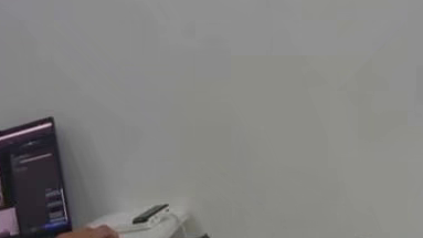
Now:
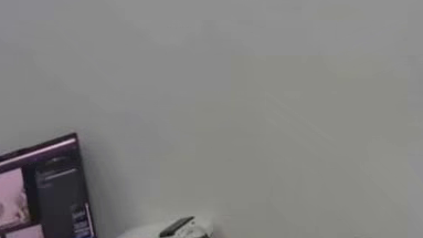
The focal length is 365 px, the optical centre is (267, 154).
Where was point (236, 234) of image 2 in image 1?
[210, 222]
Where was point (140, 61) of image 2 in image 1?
[119, 48]
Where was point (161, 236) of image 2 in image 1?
[135, 222]
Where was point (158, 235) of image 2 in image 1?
[132, 221]
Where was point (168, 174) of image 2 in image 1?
[144, 161]
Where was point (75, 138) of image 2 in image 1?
[51, 123]
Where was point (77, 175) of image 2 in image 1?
[53, 159]
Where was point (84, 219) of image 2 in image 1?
[59, 206]
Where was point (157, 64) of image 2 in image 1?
[135, 52]
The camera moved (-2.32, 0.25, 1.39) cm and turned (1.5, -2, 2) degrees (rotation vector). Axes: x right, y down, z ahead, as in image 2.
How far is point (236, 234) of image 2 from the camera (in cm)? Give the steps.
In image 1: (210, 222)
Lens distortion: small
Without the rotation = (210, 222) rotated by (-1.5, 2, -2) degrees = (225, 233)
Disparity in x = 225 - 236 = -11 px
Pixels from centre = 225 - 267 = -42 px
Depth = (focal length · move right - pixels from centre · move ahead) / disparity = (365 · (-2.32) - (-42) · 1.39) / (-11) = (-846.8 - (-58.38)) / (-11) = -788.42 / (-11) = 71.7 cm
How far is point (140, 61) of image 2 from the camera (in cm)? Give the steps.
In image 1: (119, 48)
Lens distortion: small
Without the rotation = (119, 48) rotated by (-1.5, 2, -2) degrees = (131, 65)
Disparity in x = 131 - 140 = -9 px, too small to triangulate
Depth by eye ≈ 71.3 cm
